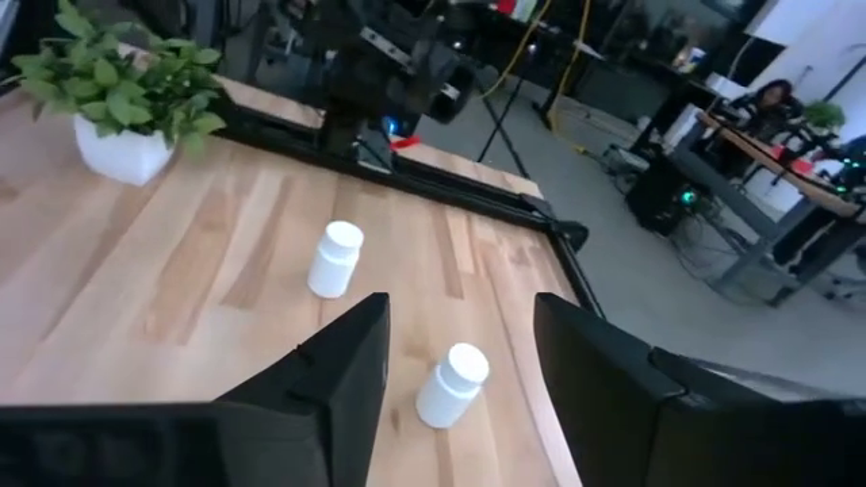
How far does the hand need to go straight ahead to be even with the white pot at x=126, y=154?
~32.7 cm
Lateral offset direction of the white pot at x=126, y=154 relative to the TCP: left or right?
left
